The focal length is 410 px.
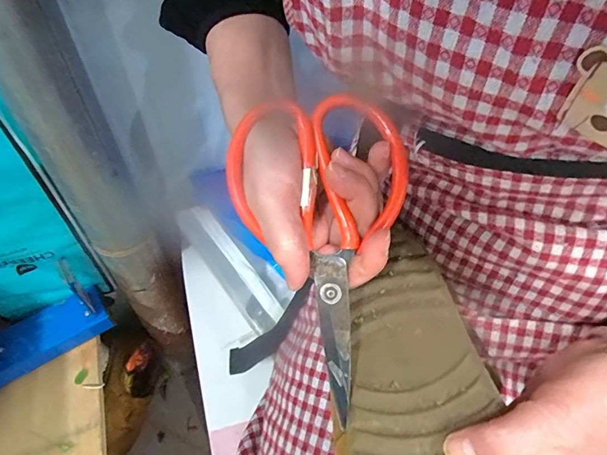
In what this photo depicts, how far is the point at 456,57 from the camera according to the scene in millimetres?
161

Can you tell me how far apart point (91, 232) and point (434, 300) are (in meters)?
0.39

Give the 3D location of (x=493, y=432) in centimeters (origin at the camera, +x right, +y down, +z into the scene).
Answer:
(8.8, 9.5, 19.4)

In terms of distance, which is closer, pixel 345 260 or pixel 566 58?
pixel 566 58

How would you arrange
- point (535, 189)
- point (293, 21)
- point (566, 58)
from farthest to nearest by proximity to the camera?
point (535, 189) → point (293, 21) → point (566, 58)

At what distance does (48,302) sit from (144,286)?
0.12m

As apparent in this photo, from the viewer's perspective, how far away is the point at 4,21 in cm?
26.8

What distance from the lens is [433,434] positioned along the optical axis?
214 millimetres

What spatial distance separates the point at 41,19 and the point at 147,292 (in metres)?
0.38

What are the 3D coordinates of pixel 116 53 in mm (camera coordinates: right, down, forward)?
(-195, -181, 409)

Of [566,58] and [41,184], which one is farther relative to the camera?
[41,184]

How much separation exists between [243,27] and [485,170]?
0.577ft

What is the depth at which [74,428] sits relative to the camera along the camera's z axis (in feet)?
1.50

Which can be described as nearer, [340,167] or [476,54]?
[476,54]

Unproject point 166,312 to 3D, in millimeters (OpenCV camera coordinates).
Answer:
(-220, 136, 634)

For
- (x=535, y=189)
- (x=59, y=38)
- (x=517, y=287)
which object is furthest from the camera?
(x=59, y=38)

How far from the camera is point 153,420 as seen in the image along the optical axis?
757 millimetres

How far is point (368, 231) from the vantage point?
235 mm

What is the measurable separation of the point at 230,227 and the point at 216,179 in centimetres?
8.7

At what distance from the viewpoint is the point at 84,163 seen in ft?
1.25

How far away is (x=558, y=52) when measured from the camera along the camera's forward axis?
14.6 cm

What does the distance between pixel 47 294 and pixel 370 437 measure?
0.48 meters

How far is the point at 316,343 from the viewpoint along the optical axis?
1.056 ft
